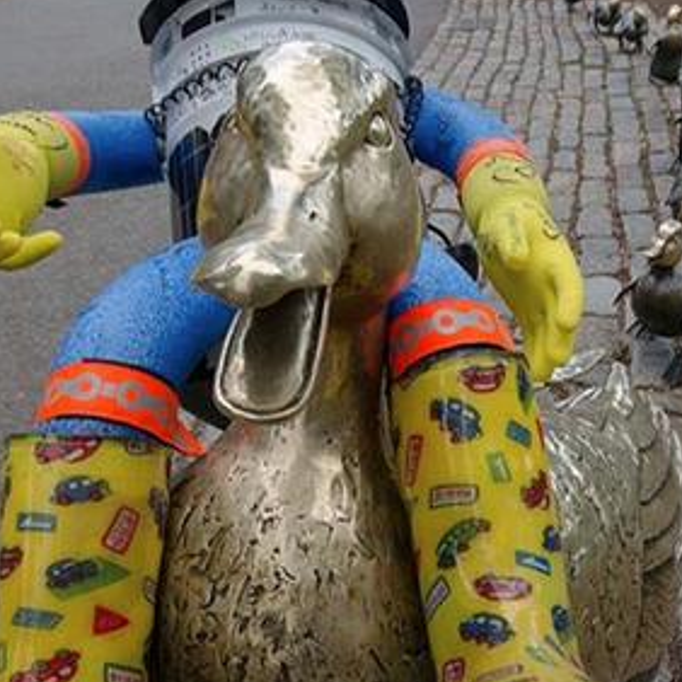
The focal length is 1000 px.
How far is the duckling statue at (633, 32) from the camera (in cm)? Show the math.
Edge pixels: (632, 5), (632, 53)
True size ~ 36.7 cm
Size in pixels = 53 - 5 = 48 px
Depth = focal length * true size / size in pixels = 1000 * 36.7 / 48 = 764.6 cm
